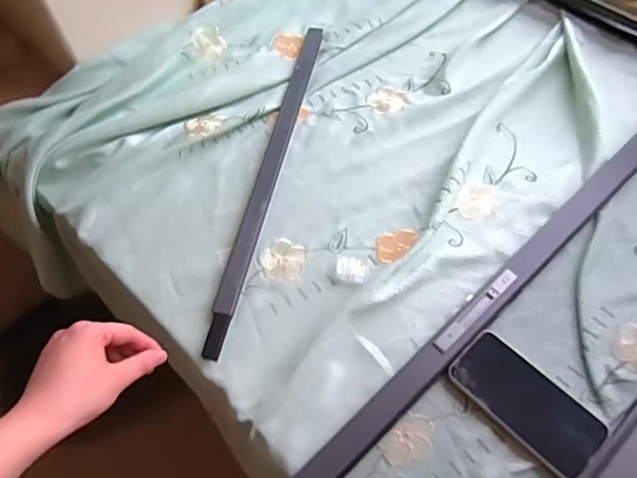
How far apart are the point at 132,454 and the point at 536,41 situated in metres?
0.998

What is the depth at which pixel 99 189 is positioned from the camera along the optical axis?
73.2 centimetres

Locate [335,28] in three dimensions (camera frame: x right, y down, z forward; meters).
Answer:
(0.029, -0.359, 0.892)

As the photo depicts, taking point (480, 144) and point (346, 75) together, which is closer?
point (480, 144)

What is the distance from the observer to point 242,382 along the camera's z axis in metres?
0.599

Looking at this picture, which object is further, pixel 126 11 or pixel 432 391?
pixel 126 11

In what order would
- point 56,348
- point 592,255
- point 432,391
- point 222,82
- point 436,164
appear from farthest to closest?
point 222,82
point 436,164
point 592,255
point 432,391
point 56,348

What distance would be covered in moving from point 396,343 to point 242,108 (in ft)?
1.409

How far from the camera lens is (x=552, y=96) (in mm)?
795

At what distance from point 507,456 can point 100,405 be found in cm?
40.4

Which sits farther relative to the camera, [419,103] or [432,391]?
[419,103]

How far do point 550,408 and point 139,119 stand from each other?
0.668 m

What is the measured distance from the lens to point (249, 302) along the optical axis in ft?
2.138

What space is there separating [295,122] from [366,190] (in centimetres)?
16.3

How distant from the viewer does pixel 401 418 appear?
574 mm

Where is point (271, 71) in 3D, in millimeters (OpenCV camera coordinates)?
(-77, -276, 861)

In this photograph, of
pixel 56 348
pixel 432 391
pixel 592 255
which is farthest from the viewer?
pixel 592 255

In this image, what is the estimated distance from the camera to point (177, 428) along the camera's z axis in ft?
3.230

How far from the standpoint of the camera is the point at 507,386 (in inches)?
22.83

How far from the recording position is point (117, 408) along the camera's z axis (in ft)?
3.134

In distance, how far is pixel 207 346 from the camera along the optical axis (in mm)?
616

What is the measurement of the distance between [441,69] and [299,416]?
1.912 feet

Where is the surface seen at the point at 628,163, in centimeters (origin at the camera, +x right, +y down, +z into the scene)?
(42.2, -10.3, 71.3)
